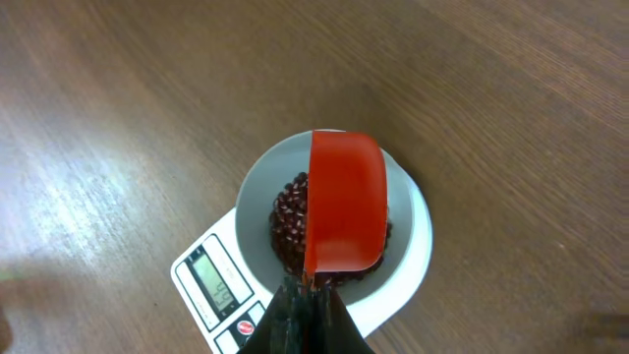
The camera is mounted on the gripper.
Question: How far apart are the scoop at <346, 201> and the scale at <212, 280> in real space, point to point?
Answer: 0.227 meters

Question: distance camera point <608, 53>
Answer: 0.283 meters

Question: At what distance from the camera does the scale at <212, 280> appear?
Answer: 0.283 meters

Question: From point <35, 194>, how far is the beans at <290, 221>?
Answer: 0.342 meters

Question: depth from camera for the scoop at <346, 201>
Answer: 0.098 meters

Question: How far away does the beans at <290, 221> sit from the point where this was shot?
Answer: 0.248 meters

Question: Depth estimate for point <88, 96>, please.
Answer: 0.405 meters

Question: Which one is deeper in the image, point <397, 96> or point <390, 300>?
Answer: Point <397, 96>

